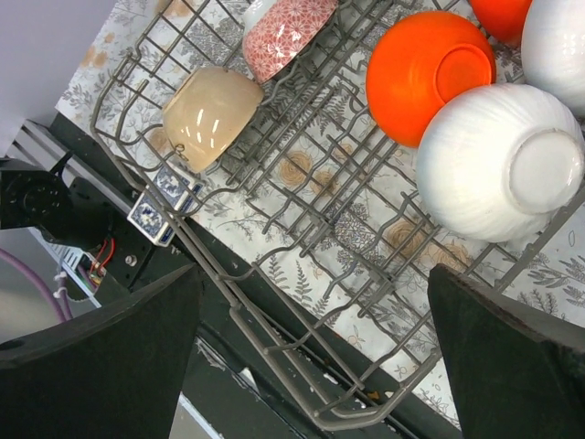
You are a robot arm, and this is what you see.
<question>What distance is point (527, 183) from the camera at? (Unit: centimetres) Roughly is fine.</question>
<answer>Somewhere near 24 centimetres.</answer>
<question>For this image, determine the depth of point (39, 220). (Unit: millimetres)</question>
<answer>About 439 millimetres from the camera.</answer>
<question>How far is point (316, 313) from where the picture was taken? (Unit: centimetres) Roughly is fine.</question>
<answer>About 38 centimetres.</answer>
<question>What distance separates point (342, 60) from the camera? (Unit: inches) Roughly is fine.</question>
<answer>Roughly 17 inches.</answer>
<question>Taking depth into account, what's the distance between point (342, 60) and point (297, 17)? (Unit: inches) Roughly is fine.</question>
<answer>Roughly 3 inches in a straight line.</answer>
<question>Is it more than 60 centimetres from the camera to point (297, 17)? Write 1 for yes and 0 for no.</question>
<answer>0</answer>
